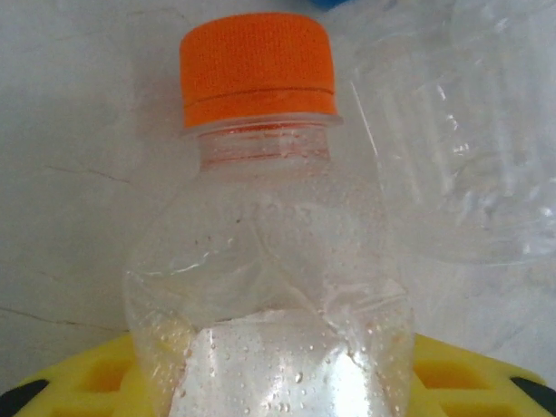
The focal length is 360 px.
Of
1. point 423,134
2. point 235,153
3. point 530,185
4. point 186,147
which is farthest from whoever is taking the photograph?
point 530,185

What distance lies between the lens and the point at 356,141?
0.392ft

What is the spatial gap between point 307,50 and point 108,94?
45mm

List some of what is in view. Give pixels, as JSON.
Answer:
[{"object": "orange-capped bottle", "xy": [262, 287]}]

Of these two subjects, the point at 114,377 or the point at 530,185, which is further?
the point at 530,185

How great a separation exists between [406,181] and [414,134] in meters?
0.018

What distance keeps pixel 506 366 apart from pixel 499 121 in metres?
0.136

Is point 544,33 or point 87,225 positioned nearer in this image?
point 87,225

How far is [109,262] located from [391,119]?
0.102m

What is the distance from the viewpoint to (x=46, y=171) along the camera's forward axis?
0.074m

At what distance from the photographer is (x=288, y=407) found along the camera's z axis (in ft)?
0.168

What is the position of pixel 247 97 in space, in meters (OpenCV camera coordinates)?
(-0.006, -0.020, 0.064)

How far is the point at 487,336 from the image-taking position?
0.624 ft

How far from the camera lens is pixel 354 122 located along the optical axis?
11.8 centimetres

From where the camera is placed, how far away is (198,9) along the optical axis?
0.085 m

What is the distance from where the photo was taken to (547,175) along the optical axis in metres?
0.201

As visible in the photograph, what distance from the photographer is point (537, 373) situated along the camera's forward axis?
23.5cm

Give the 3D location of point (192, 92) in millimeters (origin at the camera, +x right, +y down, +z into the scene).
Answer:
(-16, -22, 67)
